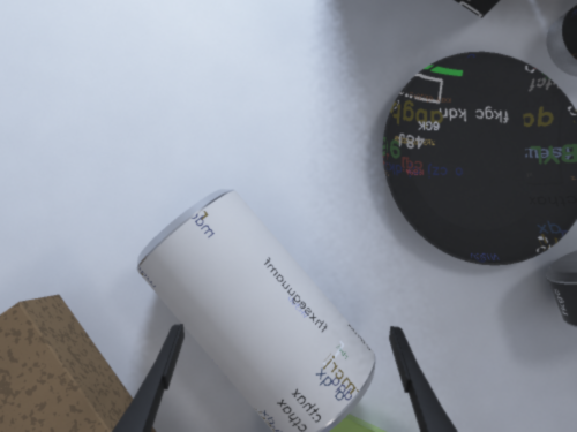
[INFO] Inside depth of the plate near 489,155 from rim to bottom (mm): 12
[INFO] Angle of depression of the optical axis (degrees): 82
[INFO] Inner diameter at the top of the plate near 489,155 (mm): 133
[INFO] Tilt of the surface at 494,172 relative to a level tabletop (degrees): 0
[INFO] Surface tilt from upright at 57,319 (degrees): 0
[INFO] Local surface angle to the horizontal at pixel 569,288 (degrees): 88
